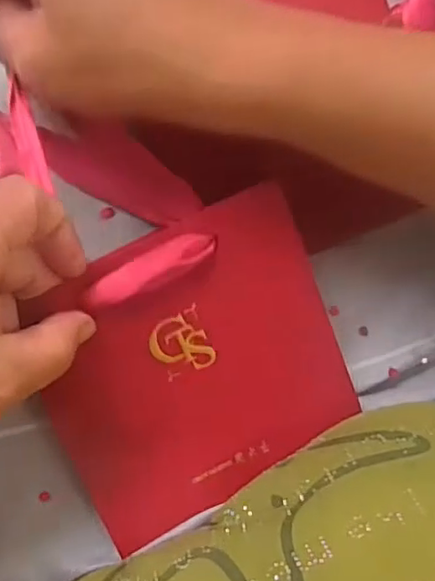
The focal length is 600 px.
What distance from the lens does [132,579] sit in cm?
25.6

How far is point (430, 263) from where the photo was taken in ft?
1.031

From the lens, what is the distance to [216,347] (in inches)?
11.12

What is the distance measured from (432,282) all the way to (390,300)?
0.021 metres

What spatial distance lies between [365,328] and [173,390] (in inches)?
4.26

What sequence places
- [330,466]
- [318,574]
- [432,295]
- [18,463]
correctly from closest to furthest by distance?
[318,574] < [330,466] < [18,463] < [432,295]

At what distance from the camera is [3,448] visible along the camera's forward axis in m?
0.281

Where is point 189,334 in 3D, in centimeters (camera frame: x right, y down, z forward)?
(-1.3, 2.2, 27.8)

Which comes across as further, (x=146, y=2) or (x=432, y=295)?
(x=432, y=295)

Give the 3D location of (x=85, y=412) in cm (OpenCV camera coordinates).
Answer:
(-6.1, 5.7, 27.0)

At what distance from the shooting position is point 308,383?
0.293 meters

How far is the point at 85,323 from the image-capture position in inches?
9.62

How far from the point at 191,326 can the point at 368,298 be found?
0.100 meters

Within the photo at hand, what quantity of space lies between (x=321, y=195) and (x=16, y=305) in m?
0.191

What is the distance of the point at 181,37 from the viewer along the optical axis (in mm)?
226

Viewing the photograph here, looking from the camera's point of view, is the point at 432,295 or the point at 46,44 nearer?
the point at 46,44

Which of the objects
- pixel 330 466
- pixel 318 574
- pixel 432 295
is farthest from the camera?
pixel 432 295

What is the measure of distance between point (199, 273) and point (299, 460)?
0.310 ft

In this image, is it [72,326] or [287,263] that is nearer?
[72,326]

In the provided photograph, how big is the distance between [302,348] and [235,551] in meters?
0.098

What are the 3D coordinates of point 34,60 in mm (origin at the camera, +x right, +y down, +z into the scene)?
(-67, -82, 229)

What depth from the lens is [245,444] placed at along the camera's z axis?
293 millimetres

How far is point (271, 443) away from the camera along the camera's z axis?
295 millimetres
